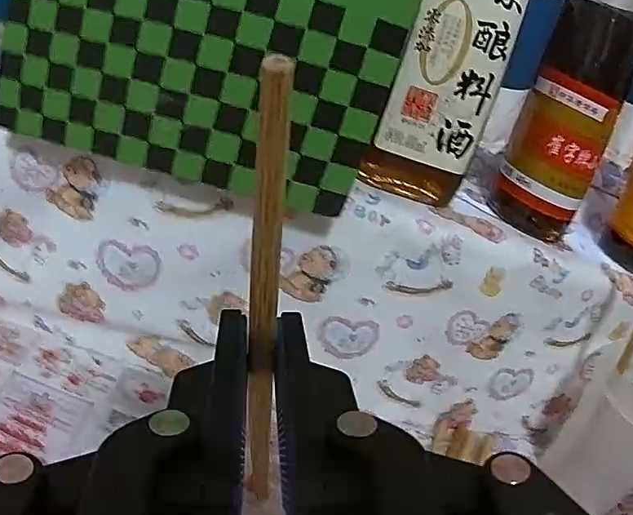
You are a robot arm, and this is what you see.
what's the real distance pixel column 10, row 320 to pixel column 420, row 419 My estimate is 28.3 cm.
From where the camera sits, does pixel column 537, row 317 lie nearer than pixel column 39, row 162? No.
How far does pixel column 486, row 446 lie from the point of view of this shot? I'd estimate 33.9 cm.
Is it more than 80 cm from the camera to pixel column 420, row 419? No.
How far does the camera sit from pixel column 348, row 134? The camera is 21.2 cm from pixel column 348, row 134.
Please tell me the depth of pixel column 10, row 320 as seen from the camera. It's about 27.5 cm away.
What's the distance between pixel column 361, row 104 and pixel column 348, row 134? Looks like 1.4 cm.
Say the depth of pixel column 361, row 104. 20.5 cm from the camera.
